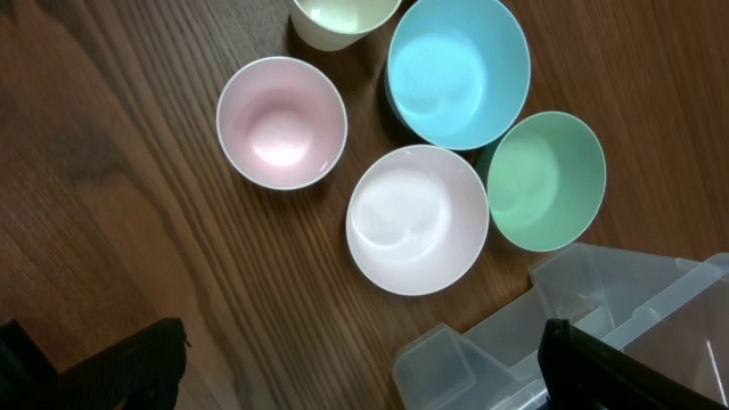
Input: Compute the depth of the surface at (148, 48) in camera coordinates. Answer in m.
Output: ~0.267 m
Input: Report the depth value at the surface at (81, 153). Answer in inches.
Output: ~10.5 in
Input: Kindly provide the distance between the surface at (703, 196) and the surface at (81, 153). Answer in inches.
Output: ~24.3 in
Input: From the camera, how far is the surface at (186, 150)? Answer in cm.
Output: ~28.3 cm
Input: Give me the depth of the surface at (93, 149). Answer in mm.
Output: ~268 mm
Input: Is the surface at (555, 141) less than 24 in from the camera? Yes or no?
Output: yes
